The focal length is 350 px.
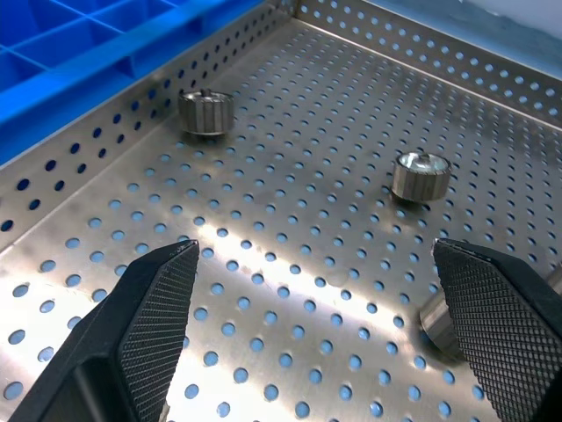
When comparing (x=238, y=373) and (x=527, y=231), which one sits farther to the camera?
(x=527, y=231)

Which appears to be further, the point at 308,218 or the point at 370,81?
the point at 370,81

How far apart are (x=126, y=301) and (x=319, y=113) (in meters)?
0.269

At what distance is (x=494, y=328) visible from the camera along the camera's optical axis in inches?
2.89

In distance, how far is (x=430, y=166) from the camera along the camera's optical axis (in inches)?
9.39

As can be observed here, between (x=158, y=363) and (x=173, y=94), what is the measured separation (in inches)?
8.86

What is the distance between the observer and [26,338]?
0.153 m

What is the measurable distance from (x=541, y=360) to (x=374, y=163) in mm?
227

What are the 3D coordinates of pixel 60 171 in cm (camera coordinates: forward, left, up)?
(18.6, 11.7, 2.1)

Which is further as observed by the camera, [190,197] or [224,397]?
[190,197]

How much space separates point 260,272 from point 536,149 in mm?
317

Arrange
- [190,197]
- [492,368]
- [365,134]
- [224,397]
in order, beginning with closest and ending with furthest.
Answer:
1. [492,368]
2. [224,397]
3. [190,197]
4. [365,134]

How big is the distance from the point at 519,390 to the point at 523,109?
1.356 ft

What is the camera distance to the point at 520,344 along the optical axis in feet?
0.217

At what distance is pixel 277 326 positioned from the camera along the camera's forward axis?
7.00 inches

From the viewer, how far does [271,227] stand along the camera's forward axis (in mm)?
218

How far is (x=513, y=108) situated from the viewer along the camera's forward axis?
0.382m

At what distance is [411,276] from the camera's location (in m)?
0.216

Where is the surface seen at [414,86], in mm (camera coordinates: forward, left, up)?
(371, -149, 133)

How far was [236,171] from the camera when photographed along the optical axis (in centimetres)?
24.5

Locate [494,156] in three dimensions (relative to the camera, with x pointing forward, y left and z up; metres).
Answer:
(0.316, -0.201, 0.050)

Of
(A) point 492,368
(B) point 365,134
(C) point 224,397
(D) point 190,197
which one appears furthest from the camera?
(B) point 365,134

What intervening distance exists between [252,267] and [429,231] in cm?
13.0
